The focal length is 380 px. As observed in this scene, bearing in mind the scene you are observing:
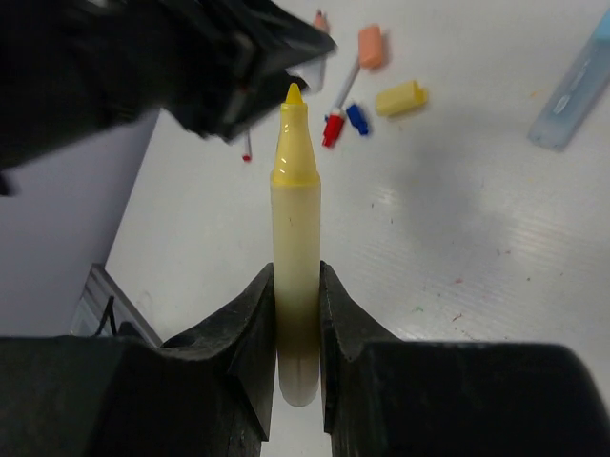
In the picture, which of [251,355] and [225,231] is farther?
[225,231]

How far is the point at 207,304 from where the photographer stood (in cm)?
48.1

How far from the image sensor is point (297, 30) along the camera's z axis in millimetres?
234

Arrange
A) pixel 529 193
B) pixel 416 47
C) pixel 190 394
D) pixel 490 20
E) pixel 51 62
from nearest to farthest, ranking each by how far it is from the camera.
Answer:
pixel 190 394 < pixel 51 62 < pixel 529 193 < pixel 490 20 < pixel 416 47

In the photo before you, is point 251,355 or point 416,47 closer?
point 251,355

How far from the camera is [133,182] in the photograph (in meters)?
0.730

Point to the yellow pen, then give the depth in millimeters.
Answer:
(296, 209), 103 millimeters

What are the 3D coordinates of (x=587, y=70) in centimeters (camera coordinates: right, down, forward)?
(18.4, -10.4, 24.8)

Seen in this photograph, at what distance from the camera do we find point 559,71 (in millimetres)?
270

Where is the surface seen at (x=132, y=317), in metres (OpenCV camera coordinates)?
(-0.282, 0.142, 0.582)

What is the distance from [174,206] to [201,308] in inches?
7.09

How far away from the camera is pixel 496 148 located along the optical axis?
289mm

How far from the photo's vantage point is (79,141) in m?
0.180

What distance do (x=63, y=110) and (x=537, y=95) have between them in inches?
11.91

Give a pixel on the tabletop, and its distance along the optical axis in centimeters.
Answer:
[457,237], 29.4 centimeters

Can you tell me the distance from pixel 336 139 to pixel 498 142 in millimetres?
161

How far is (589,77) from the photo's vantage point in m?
0.247

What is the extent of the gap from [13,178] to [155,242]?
249mm

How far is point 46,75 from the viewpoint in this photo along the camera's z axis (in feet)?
0.500
